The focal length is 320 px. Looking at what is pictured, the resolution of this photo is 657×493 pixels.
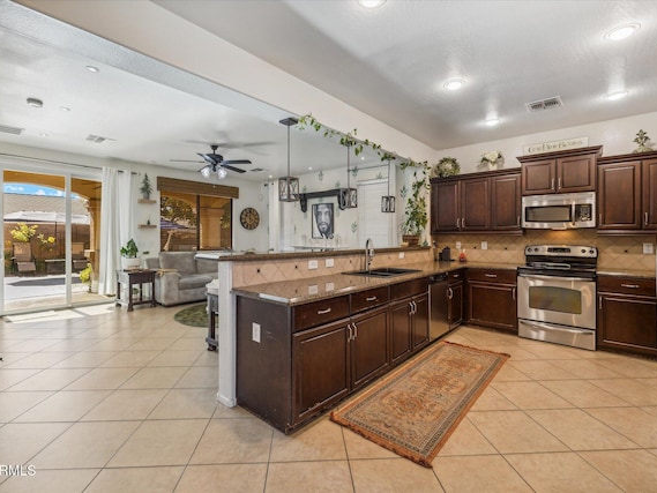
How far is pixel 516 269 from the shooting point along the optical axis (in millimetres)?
4191

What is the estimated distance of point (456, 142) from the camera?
5086mm

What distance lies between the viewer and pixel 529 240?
470 centimetres

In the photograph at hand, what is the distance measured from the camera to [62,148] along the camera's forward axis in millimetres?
5443

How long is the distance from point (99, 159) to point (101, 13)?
523 cm

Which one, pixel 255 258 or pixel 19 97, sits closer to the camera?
pixel 255 258

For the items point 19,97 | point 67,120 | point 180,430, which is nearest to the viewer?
point 180,430

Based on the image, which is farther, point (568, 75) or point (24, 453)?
point (568, 75)

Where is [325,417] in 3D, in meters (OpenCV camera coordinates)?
(-0.03, 1.24, 2.36)

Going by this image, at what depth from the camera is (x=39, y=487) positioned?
65.4 inches

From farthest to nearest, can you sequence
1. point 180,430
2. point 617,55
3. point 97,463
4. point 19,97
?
point 19,97 > point 617,55 > point 180,430 > point 97,463

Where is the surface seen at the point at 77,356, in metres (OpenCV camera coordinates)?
(-2.72, 1.19, 3.46)

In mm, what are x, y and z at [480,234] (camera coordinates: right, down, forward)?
(2304, -173, 4959)

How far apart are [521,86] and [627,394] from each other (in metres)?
2.91

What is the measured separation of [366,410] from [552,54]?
3.21m

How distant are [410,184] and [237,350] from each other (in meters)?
4.04

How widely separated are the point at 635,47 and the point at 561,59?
1.57ft

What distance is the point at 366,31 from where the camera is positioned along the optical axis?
7.72ft

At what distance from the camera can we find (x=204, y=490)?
1667 mm

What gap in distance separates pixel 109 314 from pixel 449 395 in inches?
210

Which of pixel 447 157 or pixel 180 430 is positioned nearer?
pixel 180 430

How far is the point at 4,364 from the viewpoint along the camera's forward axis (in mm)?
3227

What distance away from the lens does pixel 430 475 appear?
1803mm
